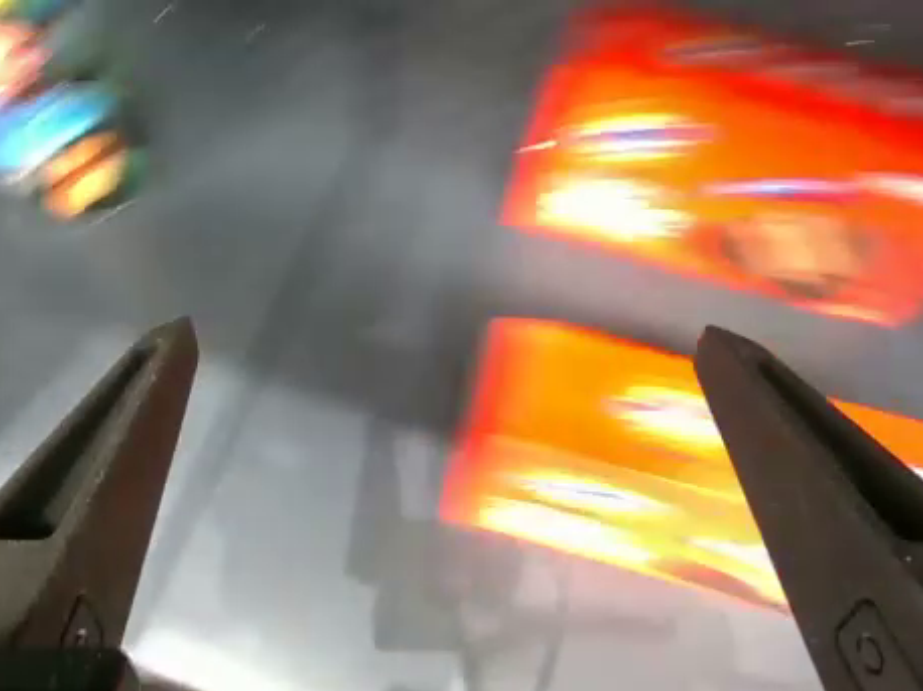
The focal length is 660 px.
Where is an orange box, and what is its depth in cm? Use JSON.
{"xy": [831, 182], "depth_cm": 30.3}
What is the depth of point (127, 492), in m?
0.091
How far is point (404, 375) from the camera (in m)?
0.324
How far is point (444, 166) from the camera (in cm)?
38.8
